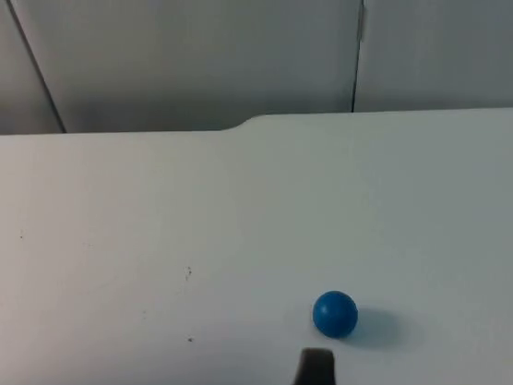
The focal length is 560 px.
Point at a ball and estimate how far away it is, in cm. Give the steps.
Position in the image: (335, 314)
Opposite edges: (334, 291), (334, 338)
Size in the image = 338 − 291 = 47 px
True size ≈ 4.3 cm
Depth = focal length × true size ÷ size in the image = 560 × 4.3 ÷ 47 = 51.2 cm
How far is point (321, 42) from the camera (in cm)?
72.3
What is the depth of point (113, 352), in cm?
53.2
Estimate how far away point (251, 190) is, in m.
0.662
